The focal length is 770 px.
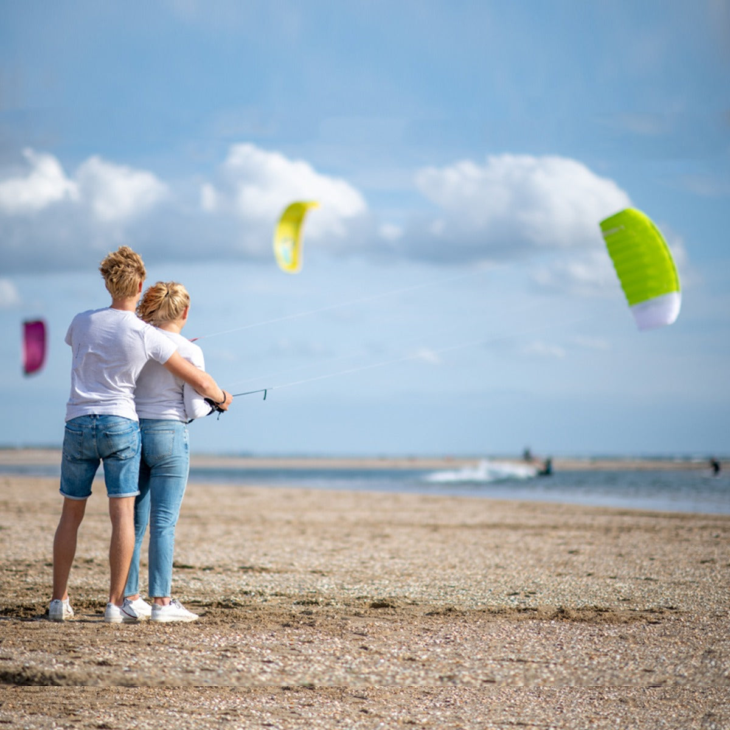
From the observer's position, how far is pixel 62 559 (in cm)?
405

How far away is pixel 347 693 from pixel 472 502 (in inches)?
615

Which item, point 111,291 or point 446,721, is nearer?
point 446,721

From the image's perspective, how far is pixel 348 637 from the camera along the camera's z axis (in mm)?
3904

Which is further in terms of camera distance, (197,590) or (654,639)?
(197,590)

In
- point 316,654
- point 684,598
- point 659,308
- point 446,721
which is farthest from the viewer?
point 659,308

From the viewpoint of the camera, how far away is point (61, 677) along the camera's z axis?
3213 mm

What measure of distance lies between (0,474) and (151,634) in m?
31.3

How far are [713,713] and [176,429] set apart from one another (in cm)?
281

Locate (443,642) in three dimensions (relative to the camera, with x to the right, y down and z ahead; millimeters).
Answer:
(398, 1401, 3902)

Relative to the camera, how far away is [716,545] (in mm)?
8898

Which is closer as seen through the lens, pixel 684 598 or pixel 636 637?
pixel 636 637

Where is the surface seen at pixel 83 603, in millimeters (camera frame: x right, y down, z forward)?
(-1737, 1470, 4766)

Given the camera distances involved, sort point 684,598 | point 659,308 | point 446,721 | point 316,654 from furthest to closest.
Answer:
1. point 659,308
2. point 684,598
3. point 316,654
4. point 446,721

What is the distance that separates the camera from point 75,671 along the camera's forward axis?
10.6 feet

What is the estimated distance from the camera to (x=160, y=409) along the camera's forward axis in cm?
410

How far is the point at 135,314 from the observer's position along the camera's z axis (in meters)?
4.18

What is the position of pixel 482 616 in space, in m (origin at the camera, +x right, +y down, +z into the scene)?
(0.70, 1.50, 4.60)

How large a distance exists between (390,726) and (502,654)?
1009 millimetres

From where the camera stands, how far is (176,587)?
5566 mm

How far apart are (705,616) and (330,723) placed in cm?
292

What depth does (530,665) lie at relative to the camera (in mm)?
3555

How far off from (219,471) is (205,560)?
49.2m
